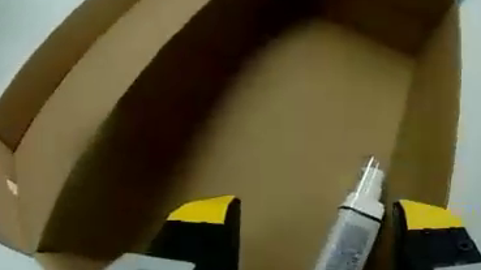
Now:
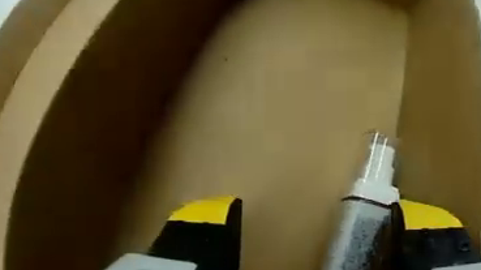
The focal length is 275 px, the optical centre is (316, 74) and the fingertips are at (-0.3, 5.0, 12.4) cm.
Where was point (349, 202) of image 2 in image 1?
[341, 210]
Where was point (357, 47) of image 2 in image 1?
[365, 87]
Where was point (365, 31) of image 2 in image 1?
[373, 74]
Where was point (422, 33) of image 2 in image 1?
[421, 77]
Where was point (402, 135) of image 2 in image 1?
[393, 162]
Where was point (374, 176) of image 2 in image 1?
[365, 192]
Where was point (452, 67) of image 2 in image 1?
[437, 107]
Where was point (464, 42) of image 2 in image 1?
[448, 86]
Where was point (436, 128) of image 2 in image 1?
[419, 157]
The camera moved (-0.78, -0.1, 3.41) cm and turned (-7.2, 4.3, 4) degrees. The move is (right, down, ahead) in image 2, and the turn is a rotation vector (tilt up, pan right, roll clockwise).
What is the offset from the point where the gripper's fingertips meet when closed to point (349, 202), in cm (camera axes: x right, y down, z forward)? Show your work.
In image 1: (341, 210)
Lens distortion: too large to triangulate
Estimated depth ≈ 12.7 cm
Right of the camera ≈ 1.6 cm
Down from the camera ≈ 6.4 cm
Offset = (right, down, depth) − fingertips = (1.6, 6.4, 12.7) − (-0.3, 5.0, 12.4) = (1.9, 1.4, 0.3) cm
Would the fingertips close on that exact spot? maybe
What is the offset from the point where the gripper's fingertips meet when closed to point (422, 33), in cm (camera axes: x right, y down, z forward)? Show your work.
In image 1: (421, 77)
Lens distortion: small
Corrected for the turn = (421, 77) rotated by (7.2, -4.3, -4) degrees = (397, 36)
Disparity in x = 397 − 422 = -25 px
Pixels from centre = 397 − 316 = 81 px
Depth = (focal length × move right − pixels from centre × move ahead) / disparity = (275 × (-0.78) − 81 × 3.41) / (-25) = (-214.5 − 276.21) / (-25) = -490.71 / (-25) = 19.6 cm
Right of the camera ≈ 8.0 cm
Down from the camera ≈ -3.1 cm
Offset = (right, down, depth) − fingertips = (8.0, -3.1, 19.6) − (-0.3, 5.0, 12.4) = (8.3, -8.1, 7.2) cm
Would the fingertips close on that exact spot? no
